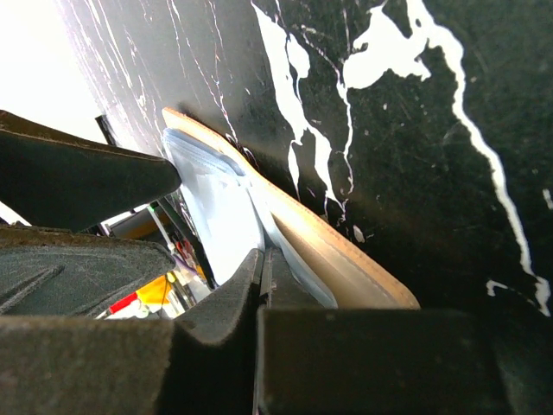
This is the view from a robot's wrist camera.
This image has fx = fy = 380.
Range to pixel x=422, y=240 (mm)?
73 mm
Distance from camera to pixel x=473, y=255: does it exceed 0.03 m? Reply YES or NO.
YES
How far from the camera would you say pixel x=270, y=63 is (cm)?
9.0 cm
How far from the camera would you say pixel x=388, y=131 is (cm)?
6.6 cm
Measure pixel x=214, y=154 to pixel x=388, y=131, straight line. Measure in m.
0.093 m
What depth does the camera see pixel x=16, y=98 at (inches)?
22.1 in
